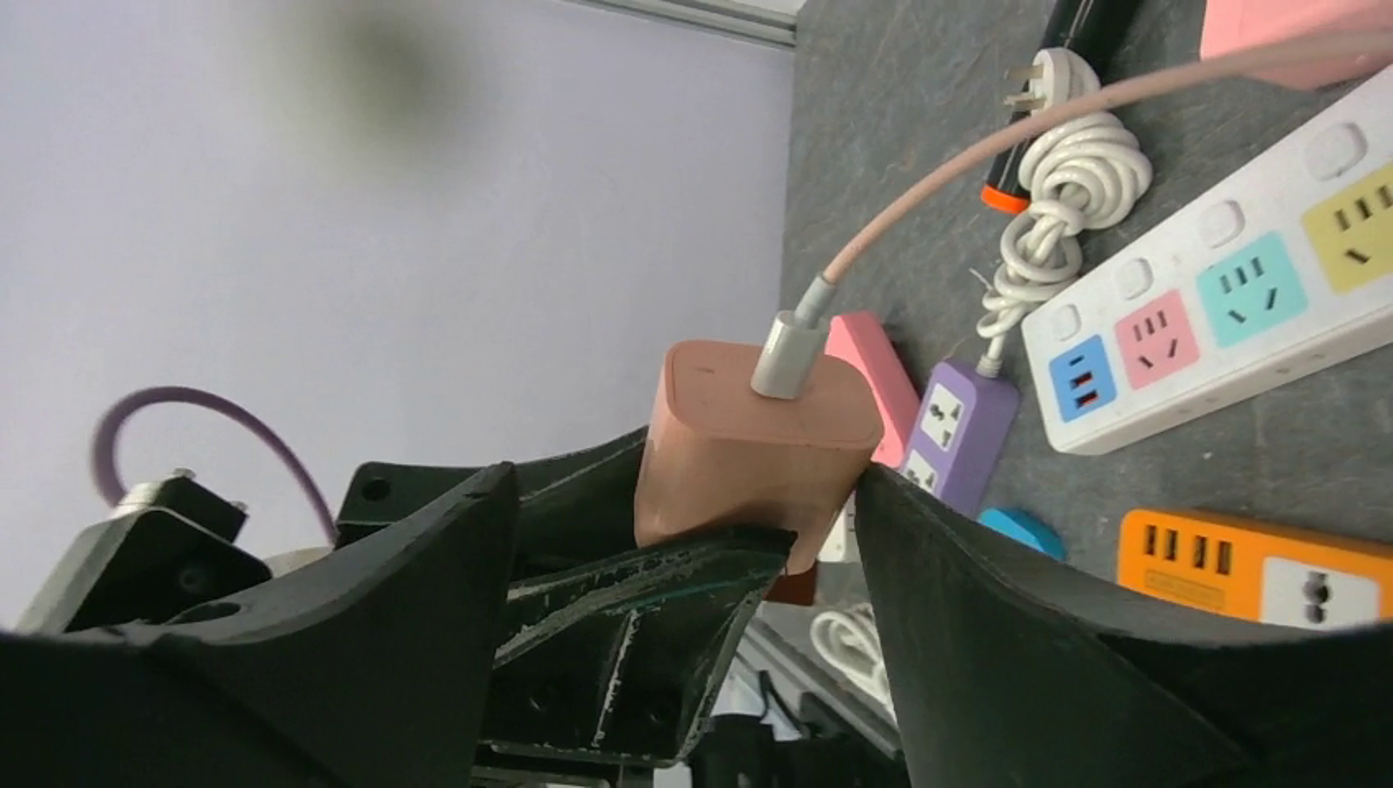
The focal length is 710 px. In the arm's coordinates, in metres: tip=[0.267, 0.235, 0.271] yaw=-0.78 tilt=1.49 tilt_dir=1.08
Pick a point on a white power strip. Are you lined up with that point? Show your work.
White power strip: pixel (1241, 299)
Going straight down, the gripper lands at: (687, 477)
Offset right in the image ≈ -0.029 m (as if seen from straight overhead; perspective puts the point's pixel right of the landing spot)
Offset up in the image ≈ 0.096 m
Image right, in the arm's axes = (cos(yaw), sin(yaw)) = (cos(-0.78), sin(-0.78)) = (0.711, -0.703)
Image up, in the arm's axes = (-sin(yaw), cos(yaw)) = (0.703, 0.711)
Move = offset right × image right + offset up × image up = -0.029 × (0.711, -0.703) + 0.096 × (0.703, 0.711) = (0.047, 0.089) m
New position = tip + move = (0.267, 0.235) + (0.047, 0.089) = (0.314, 0.324) m
Distance to move = √(0.047² + 0.089²) = 0.101 m
Lined up (within 0.02 m)? 0.101 ≥ 0.02, so no
